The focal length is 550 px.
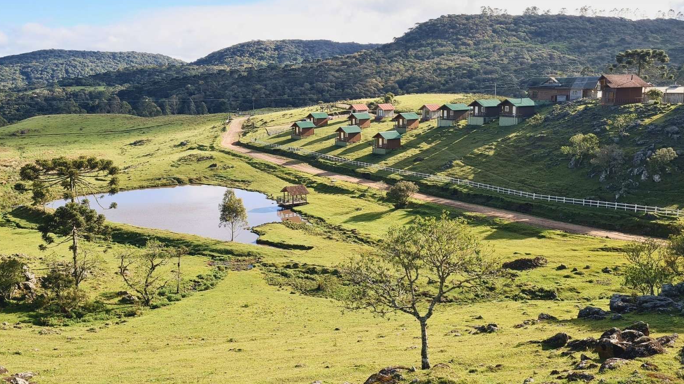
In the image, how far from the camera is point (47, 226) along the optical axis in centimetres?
4643

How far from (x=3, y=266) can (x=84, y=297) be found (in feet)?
21.9

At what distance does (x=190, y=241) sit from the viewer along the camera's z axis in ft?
208

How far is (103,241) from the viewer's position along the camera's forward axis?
6397 cm

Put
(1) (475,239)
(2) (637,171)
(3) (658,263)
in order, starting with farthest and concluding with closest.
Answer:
1. (2) (637,171)
2. (3) (658,263)
3. (1) (475,239)

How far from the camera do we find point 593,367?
2596cm

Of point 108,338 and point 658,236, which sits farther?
point 658,236

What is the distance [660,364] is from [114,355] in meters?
29.2

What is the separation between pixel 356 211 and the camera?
79.2m

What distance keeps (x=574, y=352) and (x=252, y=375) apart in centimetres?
1668

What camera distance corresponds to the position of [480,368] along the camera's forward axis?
90.7 feet

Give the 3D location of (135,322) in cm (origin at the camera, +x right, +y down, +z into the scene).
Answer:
(-1553, 981, 4112)

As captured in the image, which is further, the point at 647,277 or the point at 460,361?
the point at 647,277

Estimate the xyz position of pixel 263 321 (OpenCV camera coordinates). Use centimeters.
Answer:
(-594, 978, 4178)

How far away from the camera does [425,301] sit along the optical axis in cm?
4507

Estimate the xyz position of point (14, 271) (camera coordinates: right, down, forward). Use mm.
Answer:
(-25754, 6251, 42547)

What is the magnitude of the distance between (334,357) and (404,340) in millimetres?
6101

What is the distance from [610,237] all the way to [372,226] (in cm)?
2771

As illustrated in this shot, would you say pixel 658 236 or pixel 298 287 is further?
pixel 658 236

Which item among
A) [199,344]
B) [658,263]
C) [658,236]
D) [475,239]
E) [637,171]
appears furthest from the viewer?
[637,171]

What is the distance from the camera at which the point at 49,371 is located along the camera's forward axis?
29195 millimetres

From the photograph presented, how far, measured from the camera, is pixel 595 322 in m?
35.8

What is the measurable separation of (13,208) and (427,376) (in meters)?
71.7
